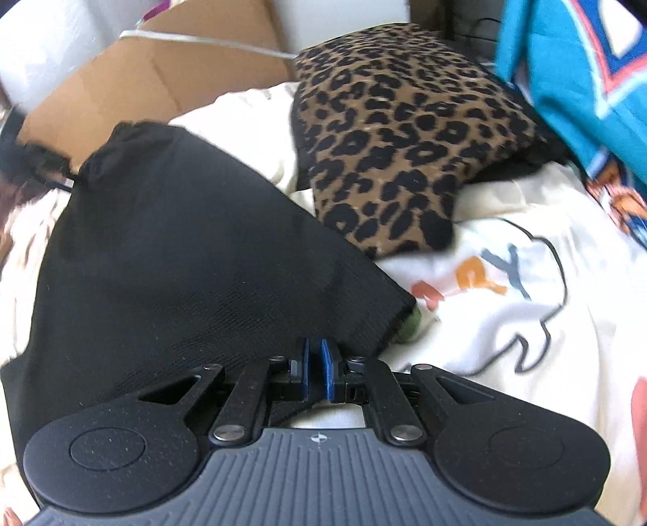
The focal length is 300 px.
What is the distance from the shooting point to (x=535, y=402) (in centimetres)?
12.3

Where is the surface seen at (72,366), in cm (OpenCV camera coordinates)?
(-21.3, 8.0, 18.3)

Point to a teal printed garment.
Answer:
(574, 60)

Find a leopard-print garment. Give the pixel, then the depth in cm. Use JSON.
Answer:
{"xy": [396, 133], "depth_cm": 20.5}

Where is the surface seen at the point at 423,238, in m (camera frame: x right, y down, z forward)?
(0.063, -0.021, 0.175)

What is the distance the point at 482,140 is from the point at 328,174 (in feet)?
0.413

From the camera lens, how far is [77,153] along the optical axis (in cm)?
53.7

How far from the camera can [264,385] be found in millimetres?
76

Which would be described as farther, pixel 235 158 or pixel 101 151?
pixel 101 151

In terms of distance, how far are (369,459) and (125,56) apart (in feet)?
2.117

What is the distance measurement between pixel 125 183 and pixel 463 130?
1.259 ft

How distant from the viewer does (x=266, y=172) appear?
0.262m

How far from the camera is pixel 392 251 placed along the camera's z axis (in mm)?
180

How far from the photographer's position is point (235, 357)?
0.161 metres

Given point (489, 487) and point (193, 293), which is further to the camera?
point (193, 293)

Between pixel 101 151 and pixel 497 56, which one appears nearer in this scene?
pixel 497 56

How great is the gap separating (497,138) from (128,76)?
23.81 inches

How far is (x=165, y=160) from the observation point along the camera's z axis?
1.046 ft

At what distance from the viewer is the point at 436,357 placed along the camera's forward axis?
150mm
